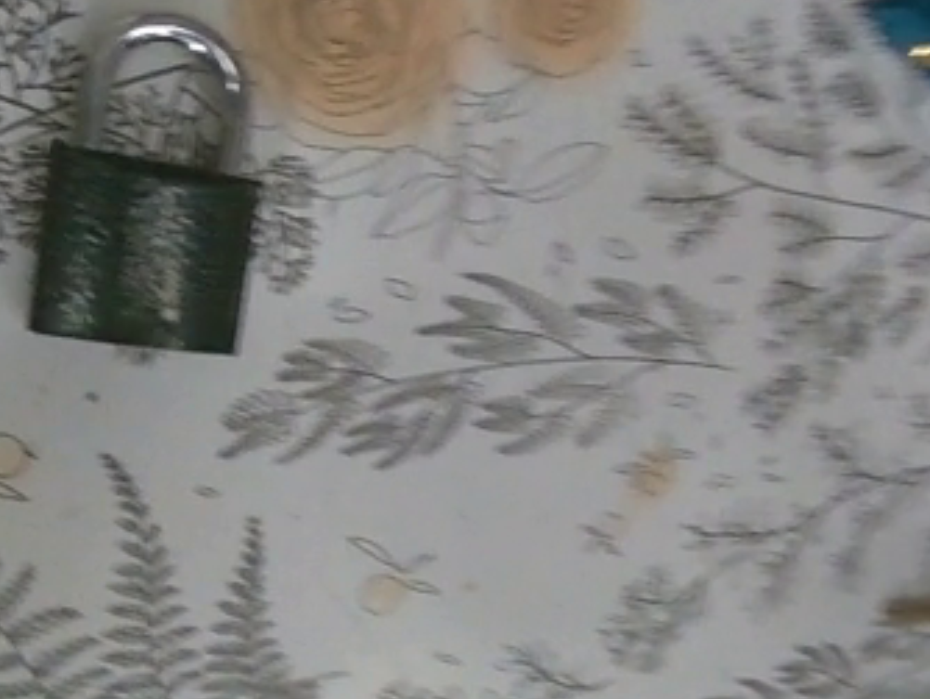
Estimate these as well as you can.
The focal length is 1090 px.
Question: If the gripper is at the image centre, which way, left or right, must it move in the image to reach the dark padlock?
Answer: Left.

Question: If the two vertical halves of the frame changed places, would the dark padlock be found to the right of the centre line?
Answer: Yes.

